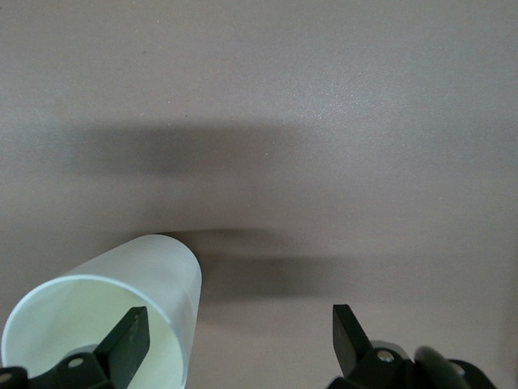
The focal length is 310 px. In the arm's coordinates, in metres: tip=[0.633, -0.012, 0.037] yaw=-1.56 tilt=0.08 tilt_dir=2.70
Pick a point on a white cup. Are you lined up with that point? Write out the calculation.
White cup: pixel (67, 315)
Where the gripper would land: (245, 276)
Error right in the image: about -0.089 m
Error up in the image: about 0.000 m
Image right, in the arm's axes = (cos(yaw), sin(yaw)) = (cos(-1.56), sin(-1.56)) = (0.011, -1.000)
Image up, in the arm's axes = (-sin(yaw), cos(yaw)) = (1.000, 0.011)
Move = error right * image right + error up * image up = -0.089 * (0.011, -1.000) + 0.000 * (1.000, 0.011) = (-0.001, 0.089) m
Goal = tip + move = (0.633, -0.012) + (-0.001, 0.089) = (0.632, 0.077) m
Length of the move = sqrt((-0.001)^2 + 0.089^2) = 0.089 m
Lined up (within 0.02 m)? 0.089 >= 0.02, so no
